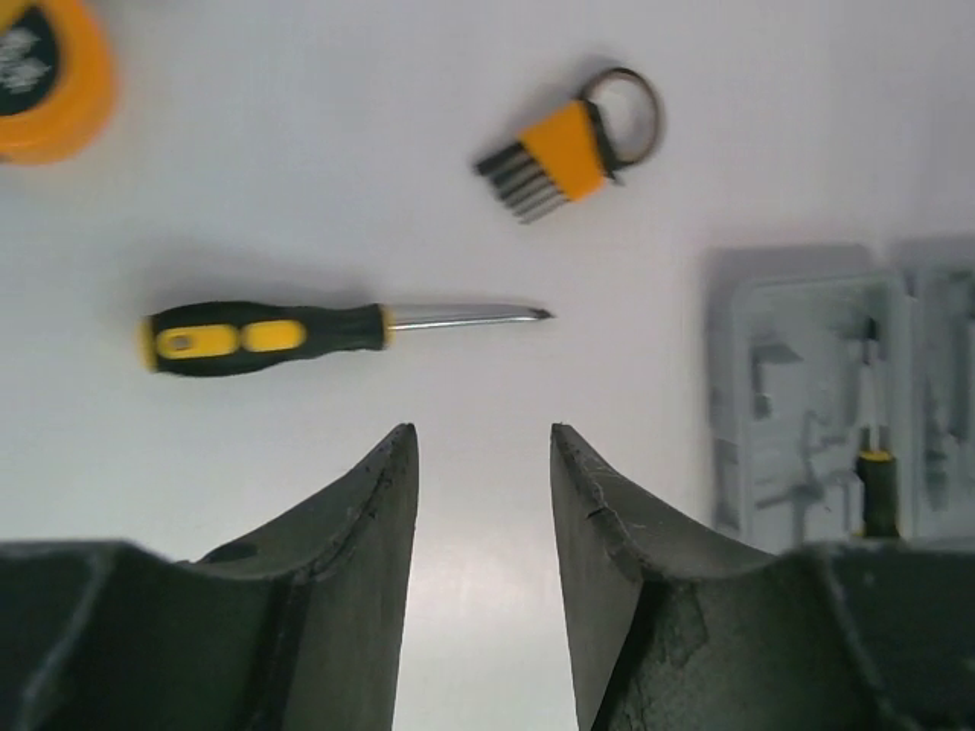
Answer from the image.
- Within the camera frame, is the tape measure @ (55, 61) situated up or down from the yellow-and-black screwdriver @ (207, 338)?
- up
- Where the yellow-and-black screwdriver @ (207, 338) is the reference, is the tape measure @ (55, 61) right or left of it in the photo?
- left
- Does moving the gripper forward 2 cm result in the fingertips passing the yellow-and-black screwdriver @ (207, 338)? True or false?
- false
